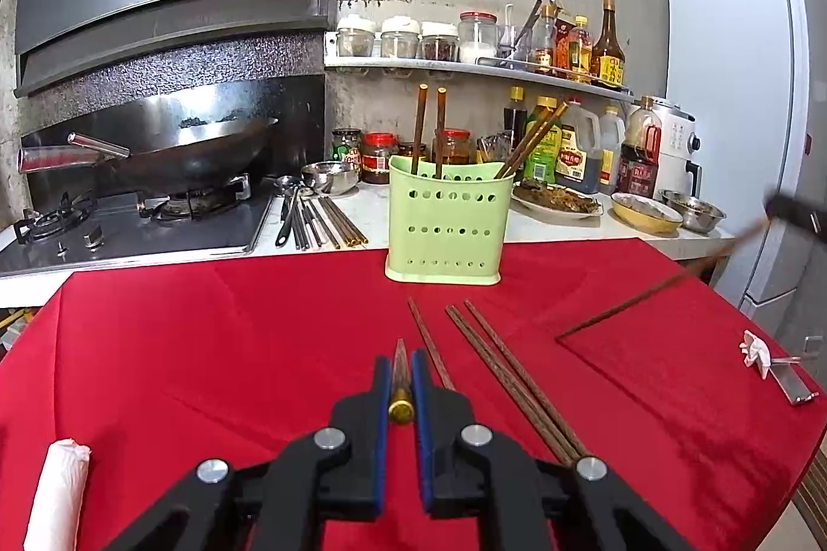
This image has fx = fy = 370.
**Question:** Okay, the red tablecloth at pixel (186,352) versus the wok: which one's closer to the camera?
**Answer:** the red tablecloth

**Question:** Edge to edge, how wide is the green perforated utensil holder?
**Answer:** 5.4 in

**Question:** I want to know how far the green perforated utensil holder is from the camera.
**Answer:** 16.2 in

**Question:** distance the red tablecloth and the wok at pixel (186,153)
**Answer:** 13.1 in

